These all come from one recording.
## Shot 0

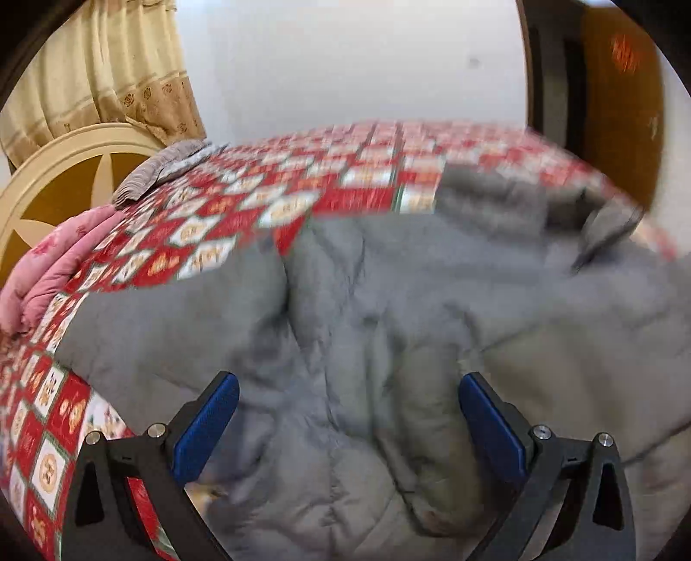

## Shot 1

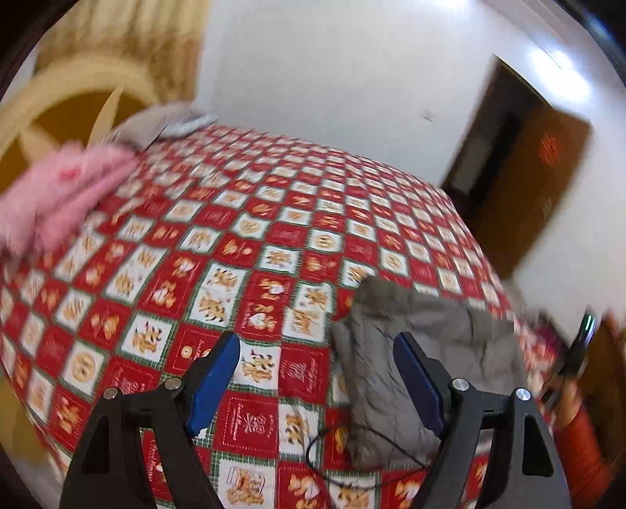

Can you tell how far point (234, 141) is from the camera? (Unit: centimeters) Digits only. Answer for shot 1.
103.4

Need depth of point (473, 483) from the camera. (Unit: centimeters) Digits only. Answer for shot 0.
8.2

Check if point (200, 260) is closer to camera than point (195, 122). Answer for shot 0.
Yes.

